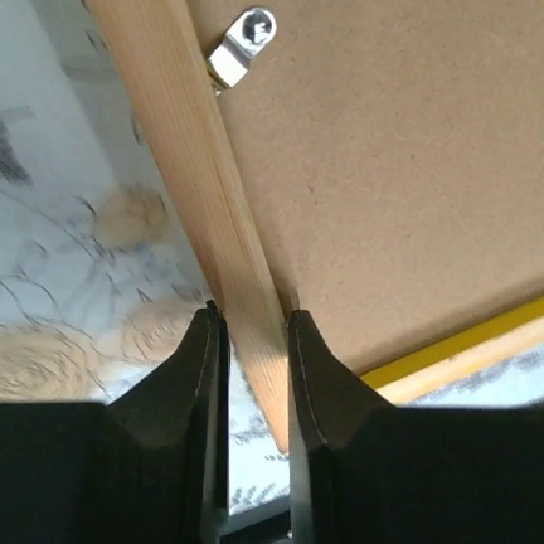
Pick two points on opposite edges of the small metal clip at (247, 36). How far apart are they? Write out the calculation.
Physical size ~ 1.8 cm
Edge pixels: (214, 81), (267, 10)
Size in the image = sqrt((267 - 214)**2 + (81 - 10)**2) = 89 px
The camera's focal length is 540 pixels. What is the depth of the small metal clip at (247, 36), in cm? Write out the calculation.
Depth = focal length * physical size / size in the image = 540 * 1.8 / 89 = 10.9 cm
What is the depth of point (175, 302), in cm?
15.2
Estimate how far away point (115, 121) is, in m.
0.117
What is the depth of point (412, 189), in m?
0.147
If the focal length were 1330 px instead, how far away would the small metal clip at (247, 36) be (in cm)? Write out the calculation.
Depth = focal length * physical size / size in the image = 1330 * 1.8 / 89 = 26.9 cm
